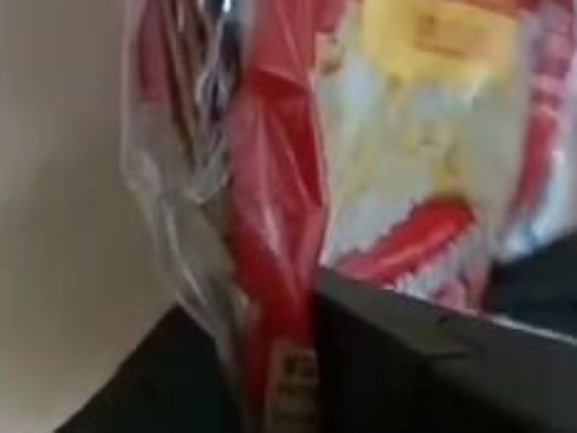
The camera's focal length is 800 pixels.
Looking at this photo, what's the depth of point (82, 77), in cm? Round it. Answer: 10
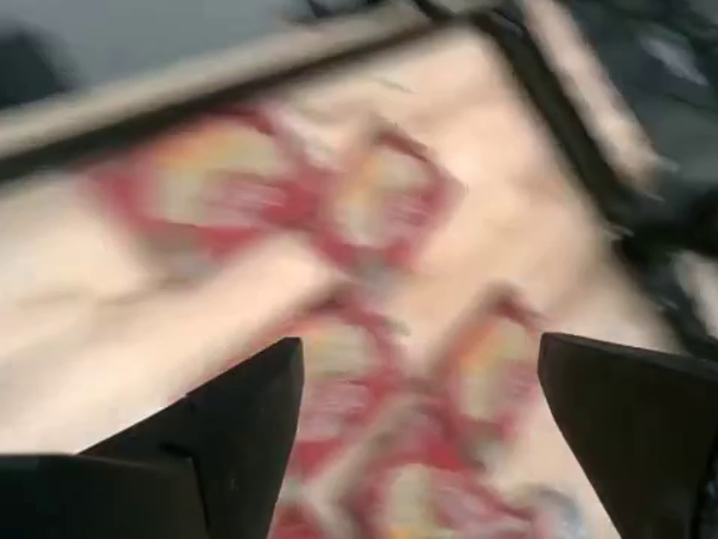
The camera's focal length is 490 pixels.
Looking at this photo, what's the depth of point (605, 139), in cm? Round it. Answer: 71
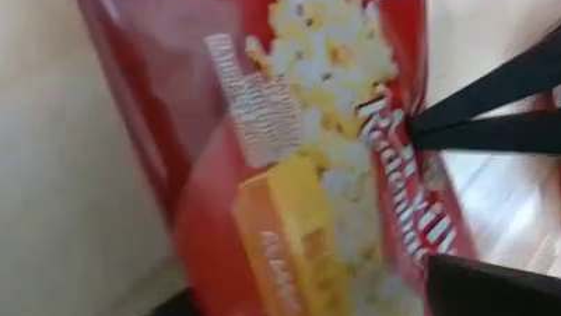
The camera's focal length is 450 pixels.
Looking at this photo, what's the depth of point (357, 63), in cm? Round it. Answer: 12
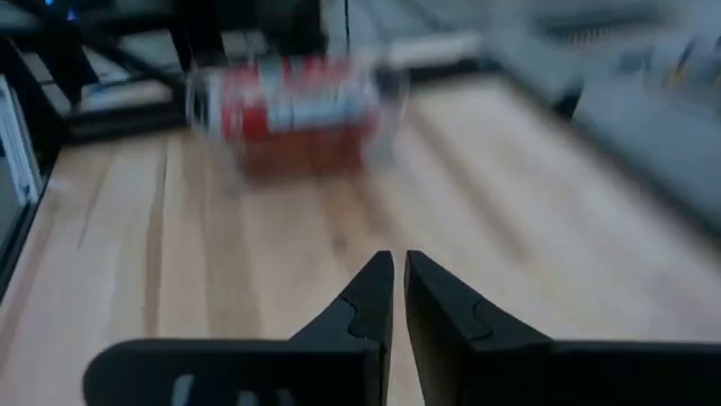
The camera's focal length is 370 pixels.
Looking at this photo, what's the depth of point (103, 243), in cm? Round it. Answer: 39
